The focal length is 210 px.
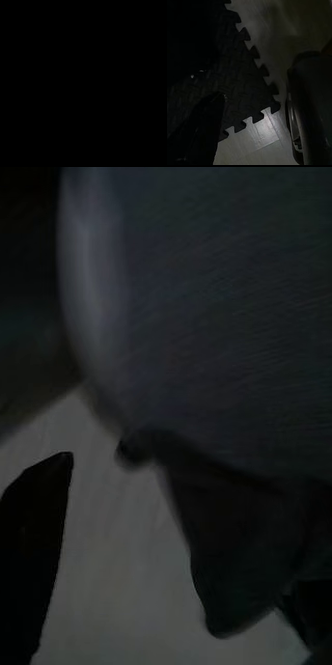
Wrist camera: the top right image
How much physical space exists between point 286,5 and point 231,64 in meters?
0.219

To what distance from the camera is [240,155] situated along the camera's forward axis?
571 mm

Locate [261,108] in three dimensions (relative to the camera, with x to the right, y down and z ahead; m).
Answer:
(0.032, 0.068, 0.539)

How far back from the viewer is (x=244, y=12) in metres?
0.543

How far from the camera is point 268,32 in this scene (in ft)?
1.782

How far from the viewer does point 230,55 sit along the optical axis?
53.2 centimetres

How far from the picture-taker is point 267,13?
0.545 metres

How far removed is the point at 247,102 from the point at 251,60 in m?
0.109

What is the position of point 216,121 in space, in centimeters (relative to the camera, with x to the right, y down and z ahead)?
(-1.6, 1.9, 10.1)

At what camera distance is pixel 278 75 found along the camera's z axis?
0.543 m

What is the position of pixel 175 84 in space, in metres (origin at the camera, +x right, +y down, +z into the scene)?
(-0.188, 0.006, 0.551)

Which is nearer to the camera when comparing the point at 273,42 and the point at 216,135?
the point at 216,135

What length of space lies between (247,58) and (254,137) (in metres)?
0.216

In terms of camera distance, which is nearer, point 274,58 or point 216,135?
point 216,135

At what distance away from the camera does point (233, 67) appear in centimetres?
53.7

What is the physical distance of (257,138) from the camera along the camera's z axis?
0.569 meters

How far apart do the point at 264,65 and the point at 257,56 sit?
0.030m

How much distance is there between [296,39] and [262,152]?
0.317 meters

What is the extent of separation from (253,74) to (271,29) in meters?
0.129

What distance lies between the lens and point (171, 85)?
1.799 feet
